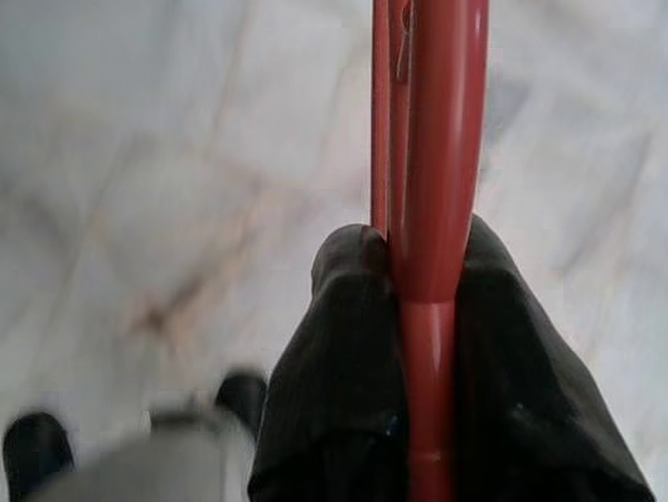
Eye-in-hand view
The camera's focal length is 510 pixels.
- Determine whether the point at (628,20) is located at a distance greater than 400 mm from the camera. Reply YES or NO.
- YES
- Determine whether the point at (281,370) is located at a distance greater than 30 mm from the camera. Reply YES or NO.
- YES
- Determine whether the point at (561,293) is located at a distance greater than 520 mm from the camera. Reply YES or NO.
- YES
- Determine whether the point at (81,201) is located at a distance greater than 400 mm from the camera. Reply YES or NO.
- YES
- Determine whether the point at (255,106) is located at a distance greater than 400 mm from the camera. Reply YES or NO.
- YES
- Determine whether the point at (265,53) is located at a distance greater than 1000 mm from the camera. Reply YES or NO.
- NO
